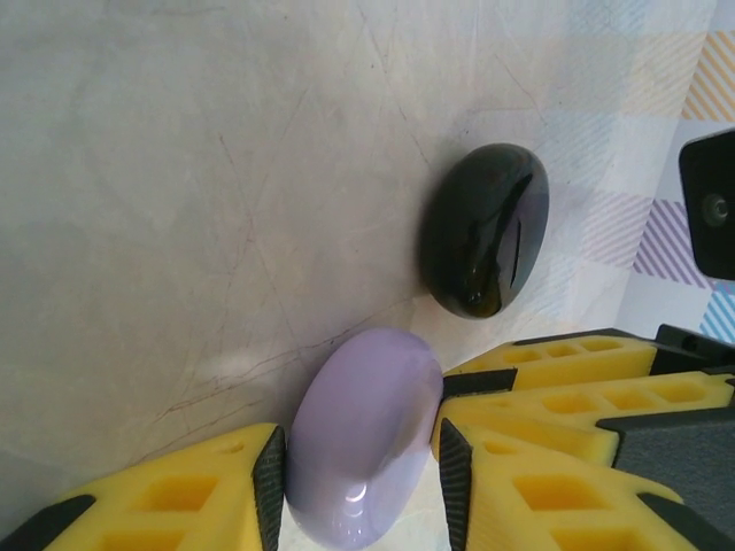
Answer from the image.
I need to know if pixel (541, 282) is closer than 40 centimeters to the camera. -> yes
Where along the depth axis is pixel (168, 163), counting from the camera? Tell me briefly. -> That's 6.3 centimeters.
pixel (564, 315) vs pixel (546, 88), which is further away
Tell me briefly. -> Pixel (564, 315) is more distant.
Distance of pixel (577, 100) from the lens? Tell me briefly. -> I'd say 18.8 centimeters.
